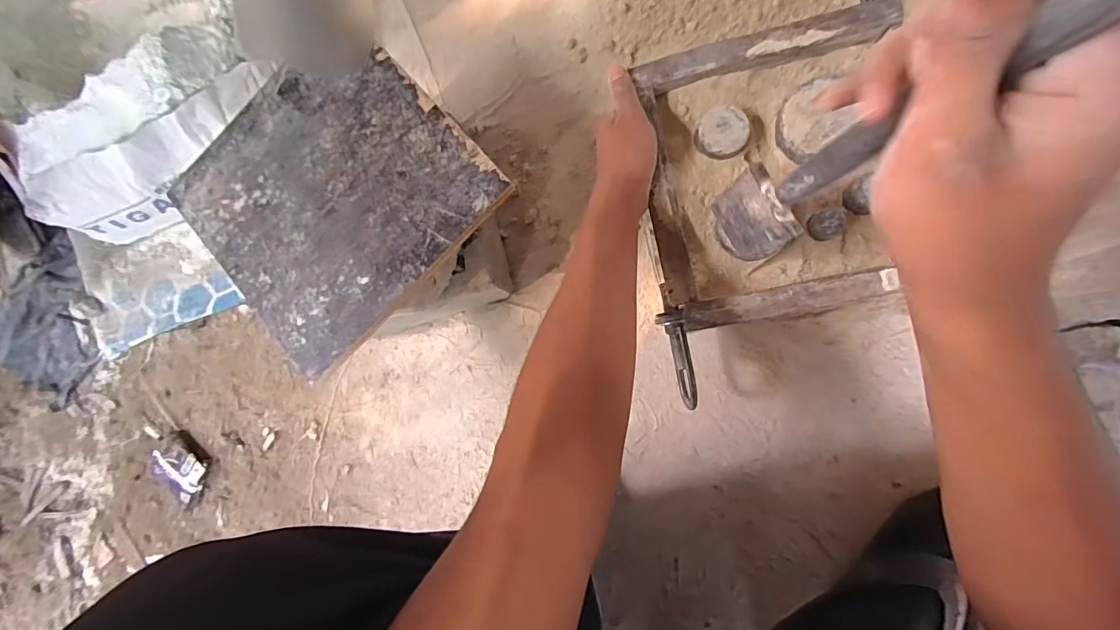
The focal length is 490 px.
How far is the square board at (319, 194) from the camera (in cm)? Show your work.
Endpoints: (246, 305), (442, 110)
Actual size ≈ 24.7 cm
Size in the image = √((442 − 246)² + (305 − 110)²) = 276 px
Depth = focal length × actual size ÷ size in the image = 490 × 24.7 ÷ 276 = 43.9 cm
